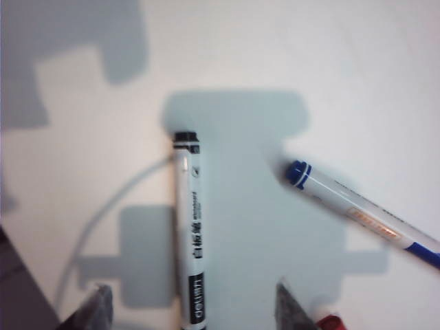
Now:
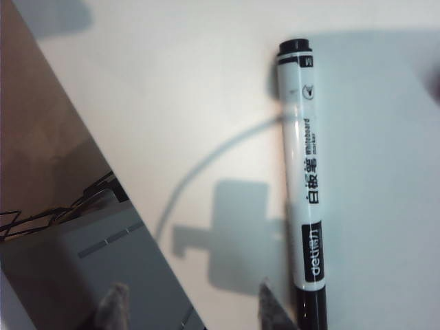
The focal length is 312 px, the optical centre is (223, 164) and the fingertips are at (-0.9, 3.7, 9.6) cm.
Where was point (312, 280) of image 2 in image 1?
[195, 322]
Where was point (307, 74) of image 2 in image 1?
[195, 159]
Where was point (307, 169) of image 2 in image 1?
[194, 231]
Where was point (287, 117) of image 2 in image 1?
[180, 189]
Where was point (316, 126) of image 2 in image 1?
[201, 197]
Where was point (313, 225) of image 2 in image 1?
[197, 276]
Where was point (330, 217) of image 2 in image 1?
[211, 268]
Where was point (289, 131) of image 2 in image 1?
[180, 200]
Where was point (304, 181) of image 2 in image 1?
[191, 241]
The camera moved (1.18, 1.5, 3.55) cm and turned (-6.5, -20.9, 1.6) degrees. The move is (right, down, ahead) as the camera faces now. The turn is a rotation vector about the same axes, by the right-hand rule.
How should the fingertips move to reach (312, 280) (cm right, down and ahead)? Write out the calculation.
Match in image 1: (195, 322)
Lens distortion: small
Corrected for the turn = (195, 322) rotated by (6.5, 20.9, -1.6) degrees = (314, 283)
Disparity in y = 283 - 280 = 3 px, too small to triangulate
Estimated depth ≈ 14.8 cm
Right of the camera = (x - centre x) × depth / focal length = (312 - 223) × 14.8 / 312 = 4.2 cm
Down from the camera = (y - centre y) × depth / focal length = (280 - 164) × 14.8 / 312 = 5.5 cm
Offset = (right, down, depth) - fingertips = (4.2, 5.5, 14.8) - (-0.9, 3.7, 9.6) = (5.1, 1.8, 5.2) cm
Between the fingers? no
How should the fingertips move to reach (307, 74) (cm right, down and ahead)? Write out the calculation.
Match in image 1: (195, 159)
Lens distortion: small
Corrected for the turn = (195, 159) rotated by (6.5, 20.9, -1.6) degrees = (311, 121)
Disparity in y = 121 - 74 = 47 px
Pixels from centre = 121 - 164 = -43 px
Depth = (focal length × move down - pixels from centre × move ahead) / disparity = (312 × 1.5 - (-43) × 3.55) / 47 = (468 - (-152.65)) / 47 = 620.65 / 47 = 13.2 cm
Right of the camera = (x - centre x) × depth / focal length = (307 - 223) × 13.2 / 312 = 3.6 cm
Down from the camera = (y - centre y) × depth / focal length = (74 - 164) × 13.2 / 312 = -3.8 cm
Offset = (right, down, depth) - fingertips = (3.6, -3.8, 13.2) - (-0.9, 3.7, 9.6) = (4.5, -7.5, 3.6) cm
Between the fingers? no
